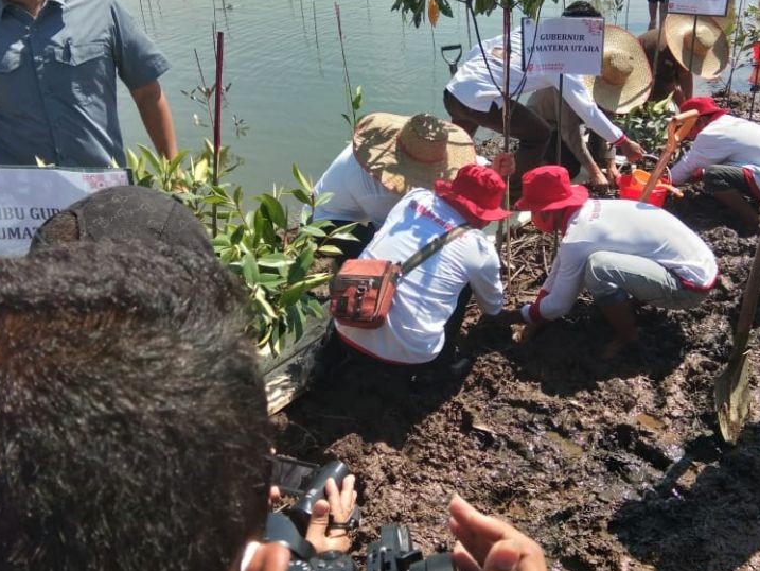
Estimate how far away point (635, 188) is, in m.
4.867
